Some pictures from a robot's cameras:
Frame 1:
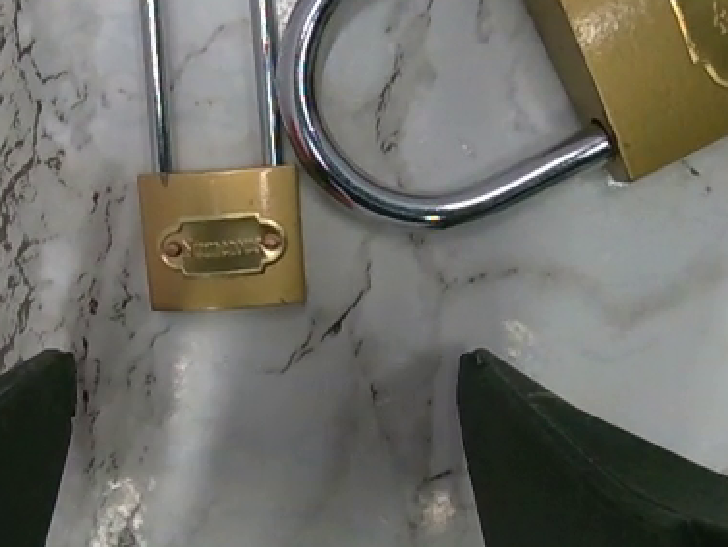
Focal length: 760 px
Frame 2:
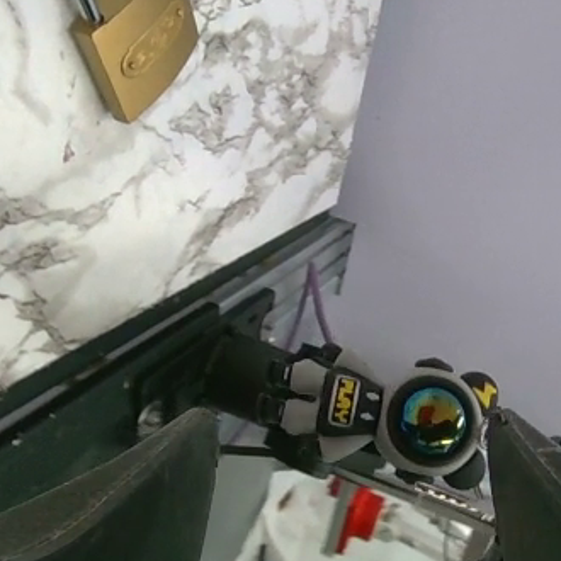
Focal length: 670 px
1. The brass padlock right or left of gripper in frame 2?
left
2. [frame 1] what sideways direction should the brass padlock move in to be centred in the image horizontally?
right
